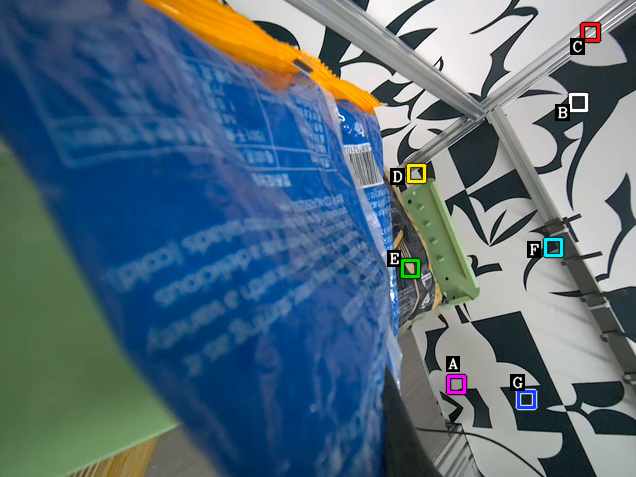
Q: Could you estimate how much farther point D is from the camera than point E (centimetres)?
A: around 49 centimeters
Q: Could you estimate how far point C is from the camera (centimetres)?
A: around 47 centimeters
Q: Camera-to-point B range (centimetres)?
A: around 50 centimeters
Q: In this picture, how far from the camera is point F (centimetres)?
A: around 56 centimeters
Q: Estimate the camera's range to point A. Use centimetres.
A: around 76 centimeters
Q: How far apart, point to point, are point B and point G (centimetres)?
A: around 67 centimeters
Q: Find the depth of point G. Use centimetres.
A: around 62 centimeters
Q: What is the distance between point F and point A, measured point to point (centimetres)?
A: around 46 centimeters
